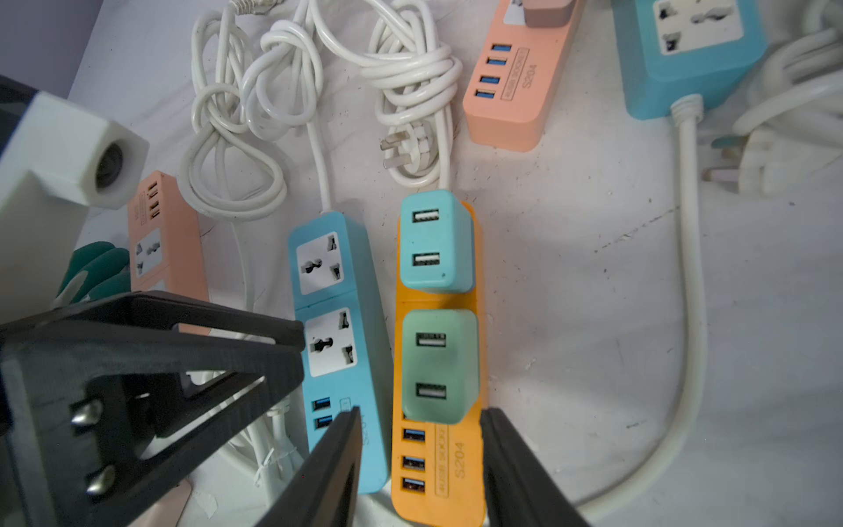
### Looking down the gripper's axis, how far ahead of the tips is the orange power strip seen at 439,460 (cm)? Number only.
3.3

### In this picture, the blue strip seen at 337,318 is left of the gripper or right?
left

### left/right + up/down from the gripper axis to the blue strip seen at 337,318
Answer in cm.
left 5.2, then down 2.9

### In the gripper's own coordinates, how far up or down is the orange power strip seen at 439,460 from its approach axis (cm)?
down 7.1

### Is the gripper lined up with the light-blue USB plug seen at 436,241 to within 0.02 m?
No.

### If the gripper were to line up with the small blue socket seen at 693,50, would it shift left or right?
right

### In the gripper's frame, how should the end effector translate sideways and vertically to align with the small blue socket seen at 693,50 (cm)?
right 14.0, then up 10.9

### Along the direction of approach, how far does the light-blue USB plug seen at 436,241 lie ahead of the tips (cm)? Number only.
5.9

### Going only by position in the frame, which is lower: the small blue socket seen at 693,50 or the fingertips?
The fingertips.

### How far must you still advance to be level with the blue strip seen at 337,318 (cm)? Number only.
9.0

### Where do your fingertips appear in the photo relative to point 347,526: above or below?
Above.

